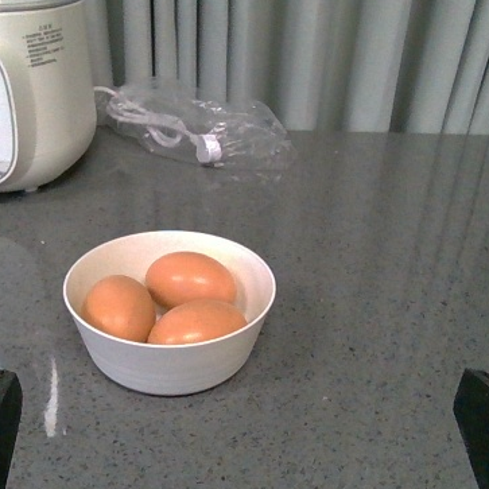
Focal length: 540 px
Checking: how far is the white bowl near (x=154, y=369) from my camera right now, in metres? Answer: 0.266 m, roughly.
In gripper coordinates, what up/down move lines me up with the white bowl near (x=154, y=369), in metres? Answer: Go 0.108 m down.
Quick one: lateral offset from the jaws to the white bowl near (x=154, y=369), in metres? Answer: About 0.023 m left, I think.
